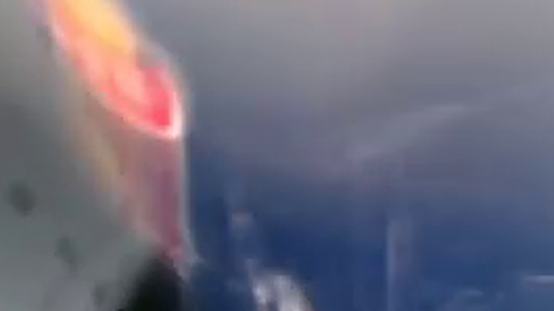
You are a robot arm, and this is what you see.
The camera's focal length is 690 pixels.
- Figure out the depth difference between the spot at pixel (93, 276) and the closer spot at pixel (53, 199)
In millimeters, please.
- 26 mm.
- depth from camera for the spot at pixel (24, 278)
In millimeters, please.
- 156 mm.
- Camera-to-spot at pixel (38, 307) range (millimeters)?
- 165 mm.
